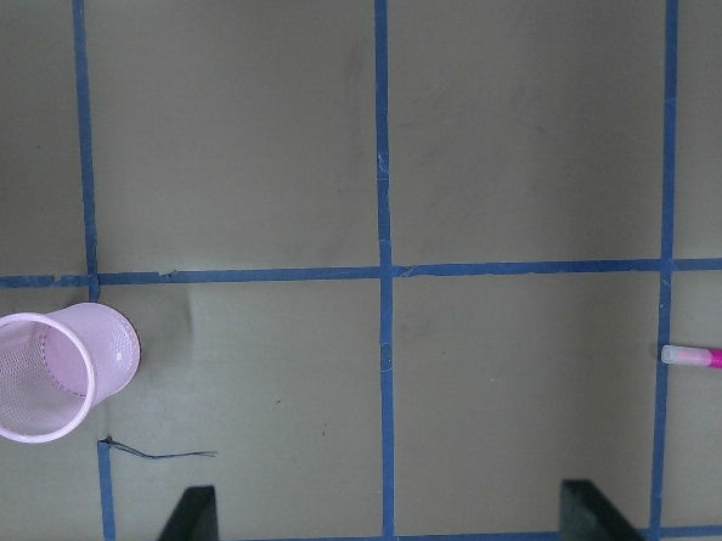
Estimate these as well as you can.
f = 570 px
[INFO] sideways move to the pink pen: Right: 26.9 centimetres.
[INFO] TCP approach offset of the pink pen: 31.9 centimetres.
